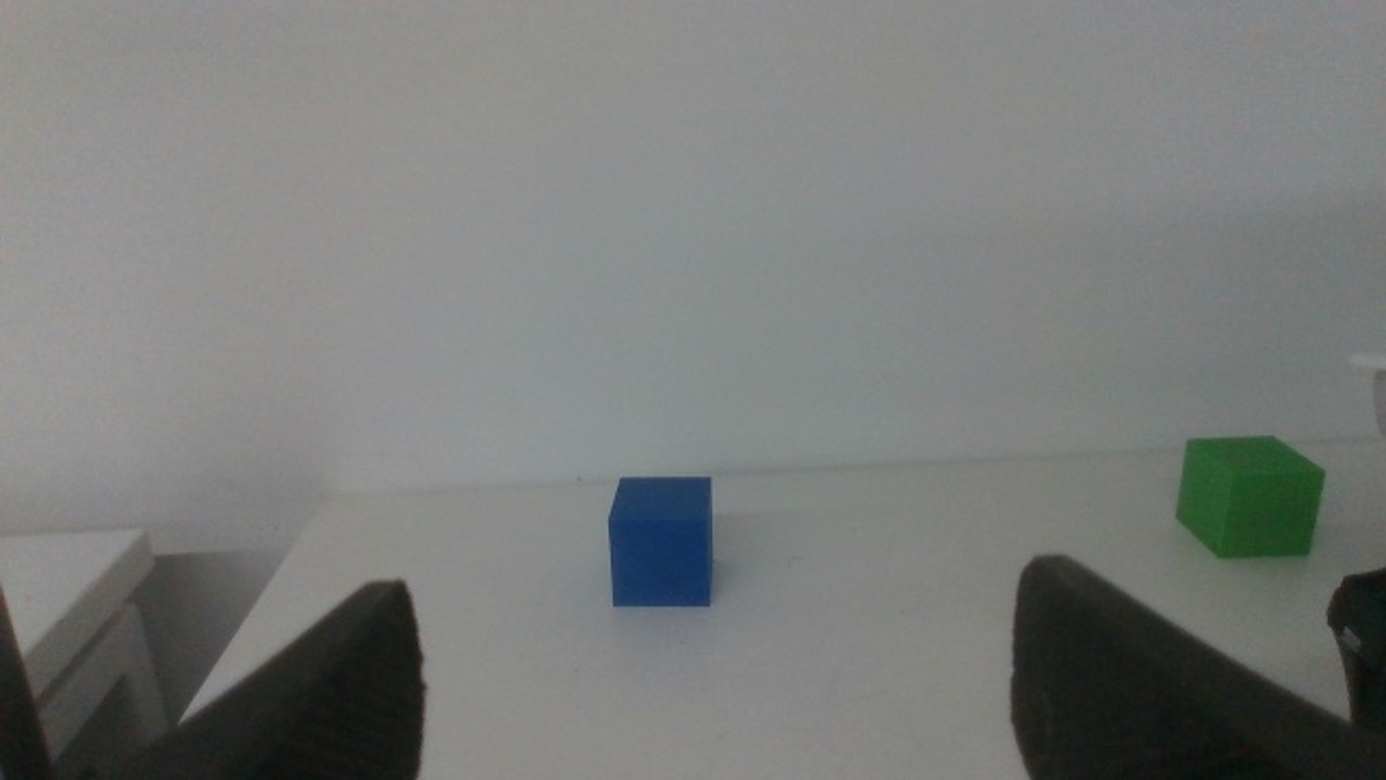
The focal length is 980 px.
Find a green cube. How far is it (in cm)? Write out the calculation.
Location: (1252, 497)
Edges: (1250, 436), (1250, 557)
Size in pixels = 557 - 436 = 121 px
Actual size ≈ 7.0 cm
Depth = focal length × actual size / size in pixels = 980 × 7.0 / 121 = 56.7 cm
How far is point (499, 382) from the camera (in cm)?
64.5
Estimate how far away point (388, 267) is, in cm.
61.6
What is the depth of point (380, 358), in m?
0.64
